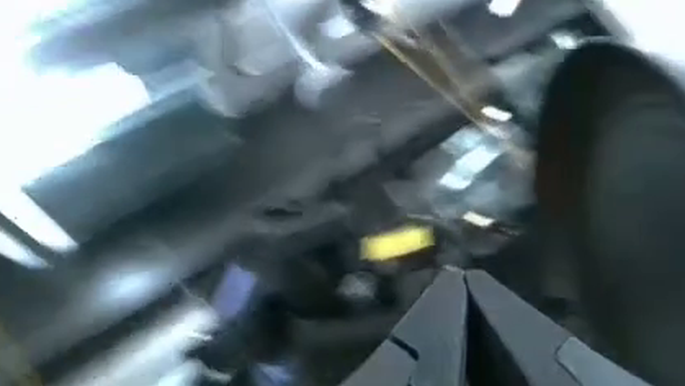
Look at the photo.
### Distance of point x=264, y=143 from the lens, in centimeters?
328.4

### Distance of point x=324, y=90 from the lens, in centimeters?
331.7

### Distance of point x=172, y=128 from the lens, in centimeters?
321.7

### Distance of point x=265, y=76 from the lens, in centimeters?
321.9

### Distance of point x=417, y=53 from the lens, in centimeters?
327.2

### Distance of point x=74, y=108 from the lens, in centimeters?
307.0

